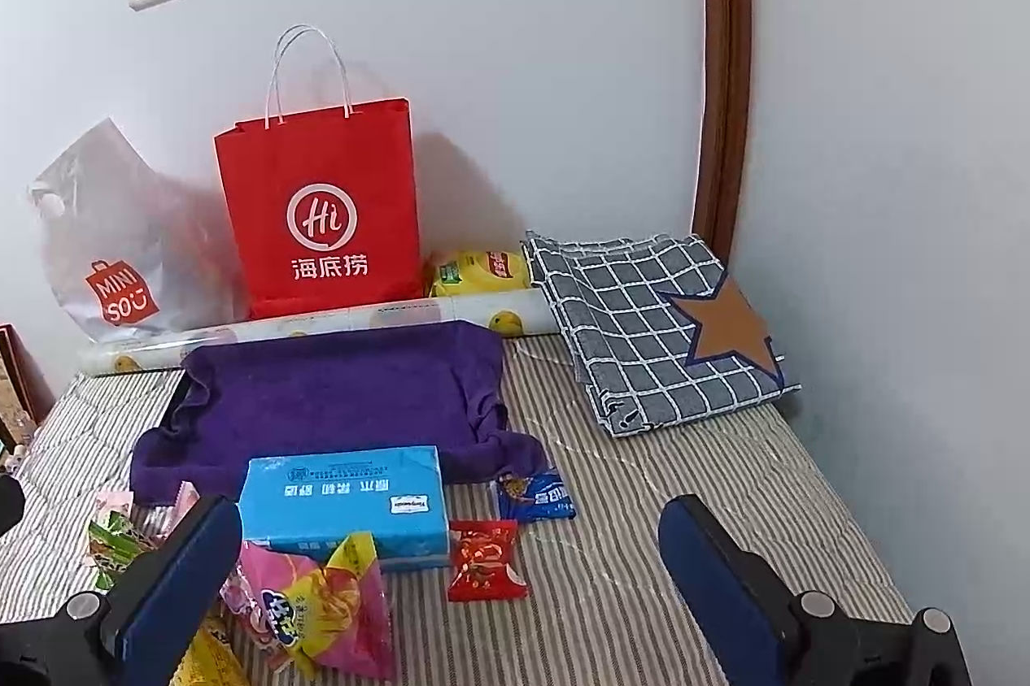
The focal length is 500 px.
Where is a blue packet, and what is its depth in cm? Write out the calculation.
Position in the image: (539, 496)
Edges: (497, 502), (567, 493)
Apparent span = √((567 - 497)² + (502 - 493)²) = 71 px
Physical span ≈ 5.9 cm
Depth = focal length × physical span / apparent span = 500 × 5.9 / 71 = 41.5 cm
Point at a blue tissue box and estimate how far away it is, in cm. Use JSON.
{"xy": [298, 503], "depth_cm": 34.3}
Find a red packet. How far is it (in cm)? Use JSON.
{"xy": [484, 544], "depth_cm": 35.5}
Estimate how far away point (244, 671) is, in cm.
28.3
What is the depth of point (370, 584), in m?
0.310
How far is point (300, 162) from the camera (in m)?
0.521
